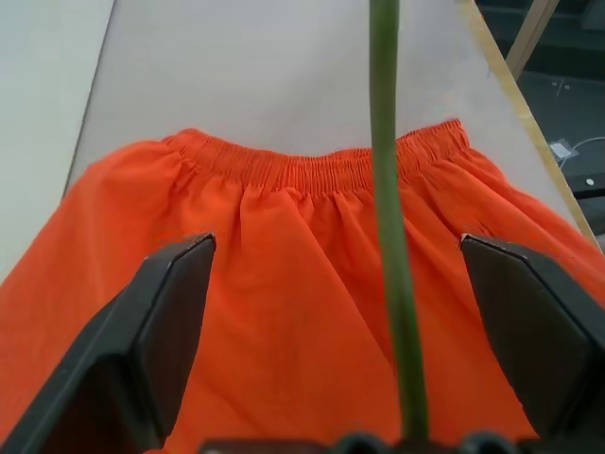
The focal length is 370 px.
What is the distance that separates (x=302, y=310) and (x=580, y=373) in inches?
6.38

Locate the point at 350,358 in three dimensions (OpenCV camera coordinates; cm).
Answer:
(2.6, 7.2, 20.3)

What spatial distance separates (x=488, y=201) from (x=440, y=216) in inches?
1.14

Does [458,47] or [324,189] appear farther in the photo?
[458,47]

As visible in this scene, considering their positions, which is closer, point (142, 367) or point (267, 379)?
point (142, 367)

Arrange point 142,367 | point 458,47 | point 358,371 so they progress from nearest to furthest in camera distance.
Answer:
point 142,367 < point 358,371 < point 458,47

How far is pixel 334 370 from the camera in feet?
0.668

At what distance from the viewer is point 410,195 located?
24.7cm

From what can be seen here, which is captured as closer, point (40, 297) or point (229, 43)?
point (40, 297)

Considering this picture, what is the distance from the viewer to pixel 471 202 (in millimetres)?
233

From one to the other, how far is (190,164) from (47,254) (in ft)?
0.362

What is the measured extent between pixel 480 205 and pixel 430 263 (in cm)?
5.0

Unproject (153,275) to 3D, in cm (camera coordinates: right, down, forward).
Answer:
(-3.0, 1.0, 7.4)

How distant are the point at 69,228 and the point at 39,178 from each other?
0.129 meters

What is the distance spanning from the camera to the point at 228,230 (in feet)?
0.806

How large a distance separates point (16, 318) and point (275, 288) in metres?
0.158

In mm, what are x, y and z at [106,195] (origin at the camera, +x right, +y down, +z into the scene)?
(-129, -21, 243)

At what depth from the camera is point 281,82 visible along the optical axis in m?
0.348

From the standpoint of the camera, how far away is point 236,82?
0.354 meters

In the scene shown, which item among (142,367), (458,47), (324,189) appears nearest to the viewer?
(142,367)

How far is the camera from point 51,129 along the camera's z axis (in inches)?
13.90

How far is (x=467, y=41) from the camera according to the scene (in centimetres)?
34.8

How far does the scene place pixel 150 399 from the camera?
0.066 m
